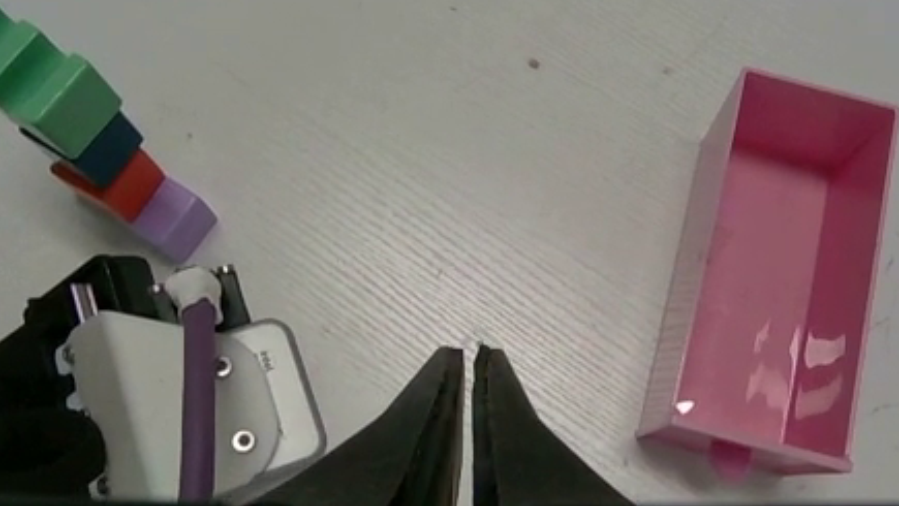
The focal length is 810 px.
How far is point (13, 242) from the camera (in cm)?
40.7
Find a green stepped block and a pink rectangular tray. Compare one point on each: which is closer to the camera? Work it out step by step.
Green stepped block: pixel (19, 60), depth ≈ 28.9 cm
Pink rectangular tray: pixel (784, 277), depth ≈ 41.3 cm
Depths: 28.9 < 41.3
Closer to the camera: green stepped block
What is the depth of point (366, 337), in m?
0.399
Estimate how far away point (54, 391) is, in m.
0.236
